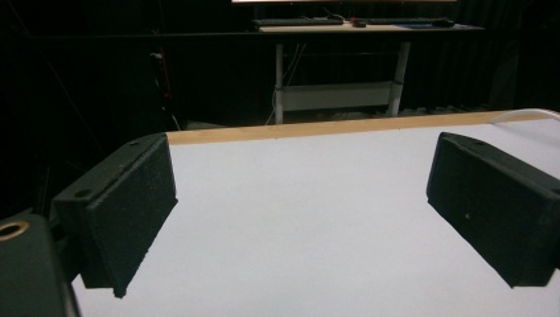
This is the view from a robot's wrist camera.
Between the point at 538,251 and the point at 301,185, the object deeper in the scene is the point at 301,185.
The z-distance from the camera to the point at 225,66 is 2.027 metres.
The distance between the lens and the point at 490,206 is 0.079 metres.
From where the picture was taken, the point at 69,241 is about 0.062 metres away.
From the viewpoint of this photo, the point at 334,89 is 1.955 metres away.
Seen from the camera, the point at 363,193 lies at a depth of 0.320 metres.
